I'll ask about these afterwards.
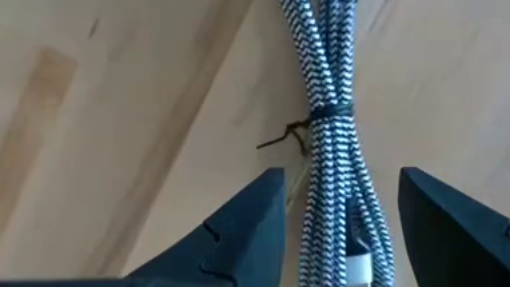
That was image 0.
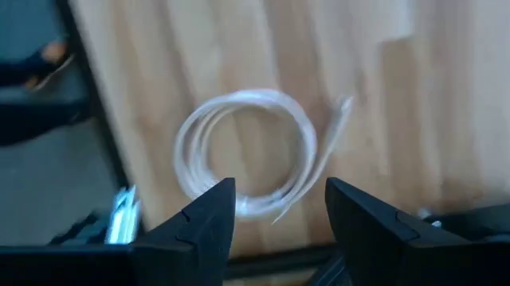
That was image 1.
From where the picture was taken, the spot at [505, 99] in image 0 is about 14 centimeters away.
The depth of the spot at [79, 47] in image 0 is 15 centimeters.
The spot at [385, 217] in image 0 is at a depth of 15 centimeters.
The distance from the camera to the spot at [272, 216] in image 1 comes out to 29 centimeters.
